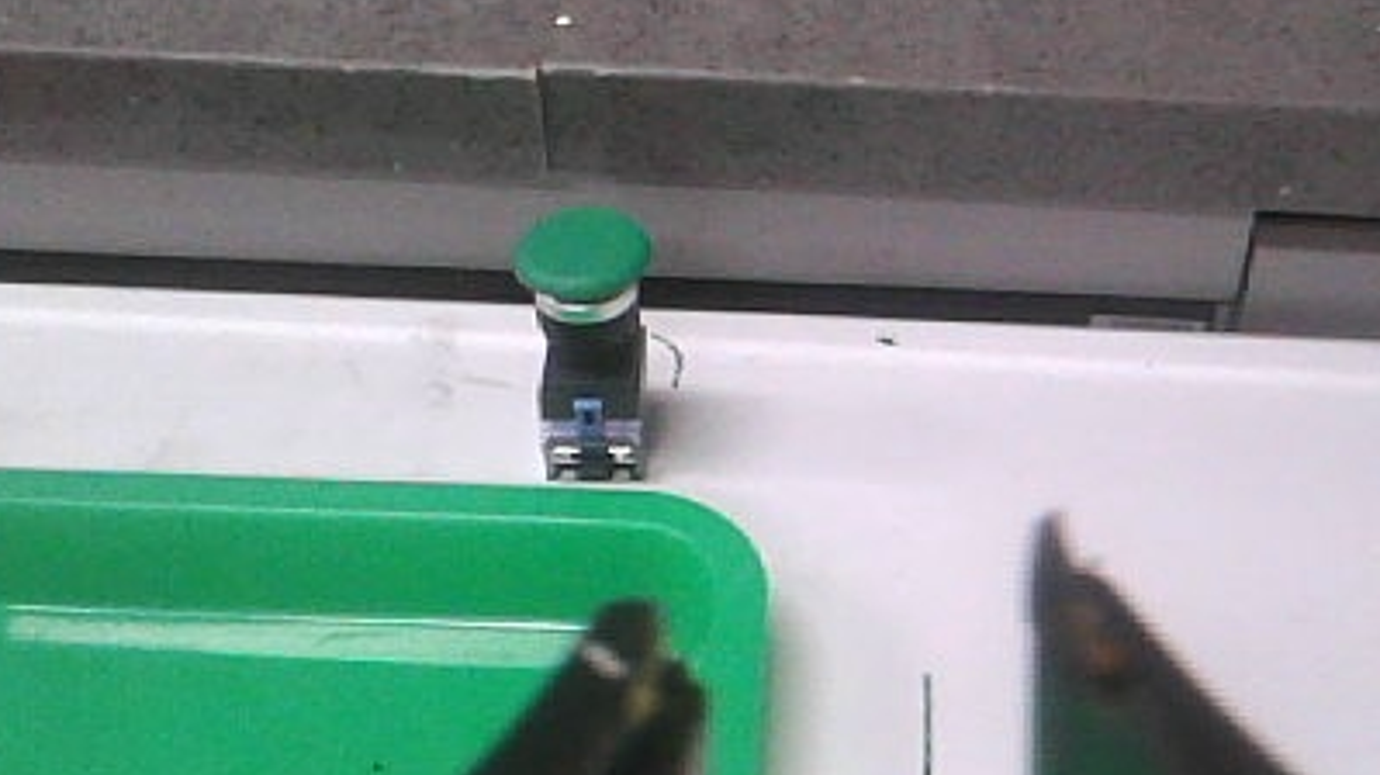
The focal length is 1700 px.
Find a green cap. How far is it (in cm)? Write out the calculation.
Location: (586, 254)
Endpoints: (517, 256), (648, 256)
Size in the image = 648 − 517 = 131 px
True size ≈ 3.6 cm
Depth = focal length × true size ÷ size in the image = 1700 × 3.6 ÷ 131 = 46.7 cm
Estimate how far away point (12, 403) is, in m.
0.530
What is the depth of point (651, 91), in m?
0.518
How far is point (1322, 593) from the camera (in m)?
0.479
